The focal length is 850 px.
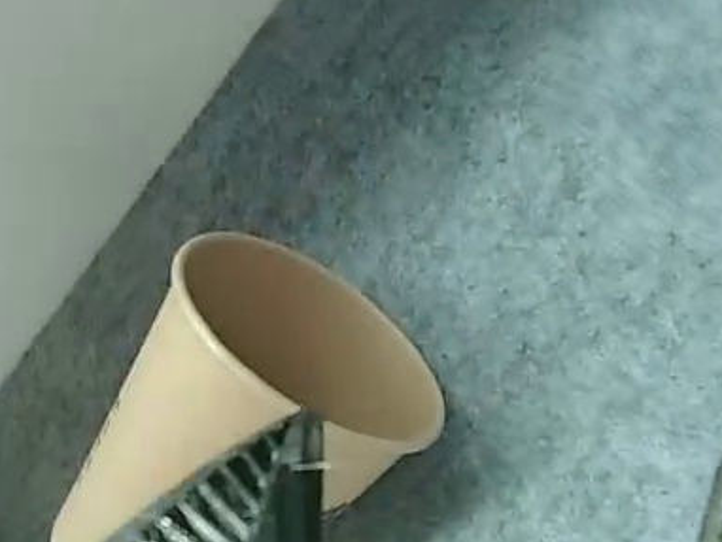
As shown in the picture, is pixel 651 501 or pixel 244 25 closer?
pixel 651 501

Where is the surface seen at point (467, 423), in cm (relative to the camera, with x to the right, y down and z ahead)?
(2.7, 3.9, 21.7)

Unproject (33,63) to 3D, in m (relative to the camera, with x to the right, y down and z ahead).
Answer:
(-0.103, -0.065, 0.273)

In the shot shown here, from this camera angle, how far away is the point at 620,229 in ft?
0.676

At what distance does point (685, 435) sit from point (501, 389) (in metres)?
0.046

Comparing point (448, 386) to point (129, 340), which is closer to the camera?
point (448, 386)

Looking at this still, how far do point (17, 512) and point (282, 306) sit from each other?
15.2 cm

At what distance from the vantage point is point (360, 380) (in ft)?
0.749

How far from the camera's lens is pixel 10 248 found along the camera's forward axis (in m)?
0.309

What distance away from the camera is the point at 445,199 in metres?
0.239

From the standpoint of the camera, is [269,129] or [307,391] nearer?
[307,391]

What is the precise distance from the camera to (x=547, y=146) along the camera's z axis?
0.736 feet

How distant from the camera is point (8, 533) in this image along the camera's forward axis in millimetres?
313

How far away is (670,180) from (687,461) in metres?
0.066

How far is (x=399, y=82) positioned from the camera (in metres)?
0.261

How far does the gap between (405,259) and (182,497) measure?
0.469 ft

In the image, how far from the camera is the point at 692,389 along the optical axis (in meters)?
0.186
